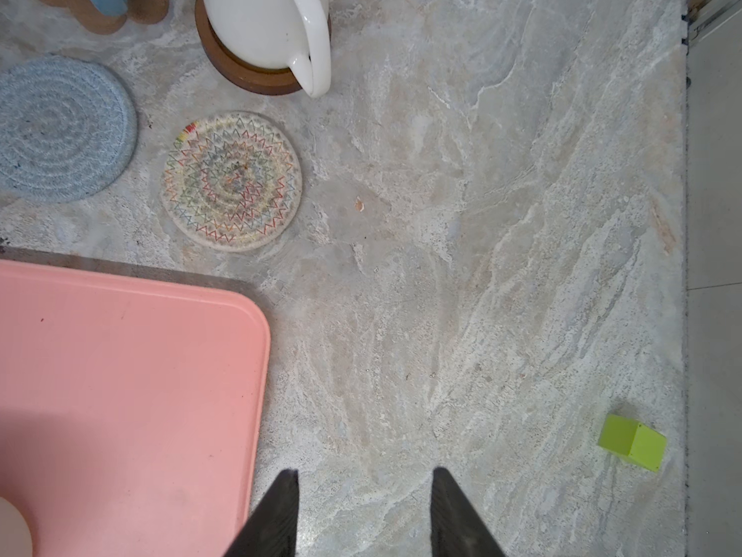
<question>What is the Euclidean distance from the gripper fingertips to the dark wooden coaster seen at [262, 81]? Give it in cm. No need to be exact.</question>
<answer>Approx. 29 cm.</answer>
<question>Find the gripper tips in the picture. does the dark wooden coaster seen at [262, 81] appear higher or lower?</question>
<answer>Higher.</answer>
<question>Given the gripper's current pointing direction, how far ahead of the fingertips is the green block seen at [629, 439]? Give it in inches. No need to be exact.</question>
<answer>Approx. 5 in.</answer>
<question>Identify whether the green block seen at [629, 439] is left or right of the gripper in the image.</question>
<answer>Right.</answer>
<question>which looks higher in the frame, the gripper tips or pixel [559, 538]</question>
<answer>The gripper tips.</answer>
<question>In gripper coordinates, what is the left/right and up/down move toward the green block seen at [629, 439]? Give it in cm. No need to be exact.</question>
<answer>23 cm right and 14 cm down.</answer>
